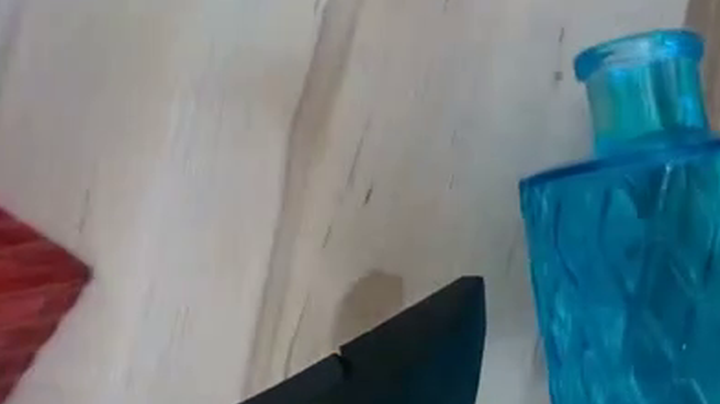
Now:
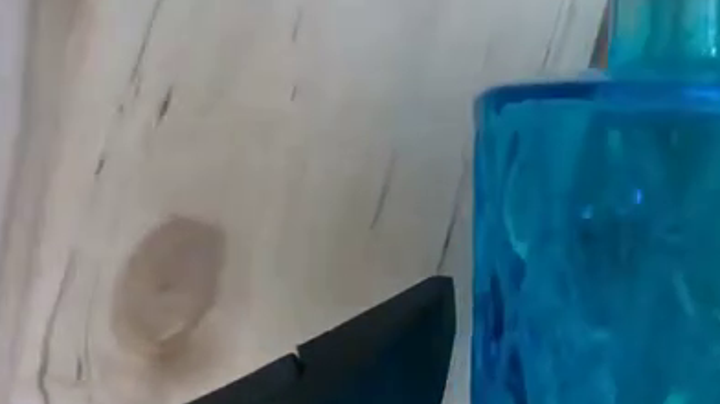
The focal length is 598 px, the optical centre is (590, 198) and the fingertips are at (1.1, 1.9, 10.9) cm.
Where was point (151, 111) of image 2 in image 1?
[359, 199]
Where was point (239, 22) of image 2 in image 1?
[416, 138]
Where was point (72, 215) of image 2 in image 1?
[309, 269]
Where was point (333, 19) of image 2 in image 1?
[477, 132]
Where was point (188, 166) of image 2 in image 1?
[382, 234]
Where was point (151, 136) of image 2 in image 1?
[359, 216]
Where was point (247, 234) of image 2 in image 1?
[419, 277]
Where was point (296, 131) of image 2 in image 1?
[453, 206]
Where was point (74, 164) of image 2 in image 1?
[310, 235]
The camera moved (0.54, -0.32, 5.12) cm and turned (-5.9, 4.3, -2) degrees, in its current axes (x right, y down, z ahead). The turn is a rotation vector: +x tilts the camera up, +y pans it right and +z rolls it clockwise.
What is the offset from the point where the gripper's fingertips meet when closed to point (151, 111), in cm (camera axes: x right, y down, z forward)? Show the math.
Match in image 1: (359, 199)
Lens distortion: small
With the camera's turn undone = (359, 199) rotated by (5.9, -4.3, 2) degrees = (305, 127)
Disparity in x = 305 - 151 = 154 px
Pixels from centre = 305 - 590 = -285 px
Depth = (focal length * move right - pixels from centre * move ahead) / disparity = (598 * 0.54 - (-285) * 5.12) / 154 = (322.92 - (-1459.2)) / 154 = 1782.12 / 154 = 11.6 cm
Right of the camera = (x - centre x) * depth / focal length = (151 - 590) * 11.6 / 598 = -8.5 cm
Down from the camera = (y - centre y) * depth / focal length = (111 - 198) * 11.6 / 598 = -1.7 cm
Offset = (right, down, depth) - fingertips = (-8.5, -1.7, 11.6) - (1.1, 1.9, 10.9) = (-9.6, -3.6, 0.7) cm
Between the fingers? no
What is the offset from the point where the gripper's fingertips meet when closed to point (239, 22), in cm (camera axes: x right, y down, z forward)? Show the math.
Match in image 1: (416, 138)
Lens distortion: small
With the camera's turn undone = (416, 138) rotated by (5.9, -4.3, 2) degrees = (366, 65)
Disparity in x = 366 - 239 = 127 px
Pixels from centre = 366 - 590 = -224 px
Depth = (focal length * move right - pixels from centre * move ahead) / disparity = (598 * 0.54 - (-224) * 5.12) / 127 = (322.92 - (-1146.88)) / 127 = 1469.8 / 127 = 11.6 cm
Right of the camera = (x - centre x) * depth / focal length = (239 - 590) * 11.6 / 598 = -6.8 cm
Down from the camera = (y - centre y) * depth / focal length = (22 - 198) * 11.6 / 598 = -3.4 cm
Offset = (right, down, depth) - fingertips = (-6.8, -3.4, 11.6) - (1.1, 1.9, 10.9) = (-7.9, -5.3, 0.7) cm
Between the fingers? no
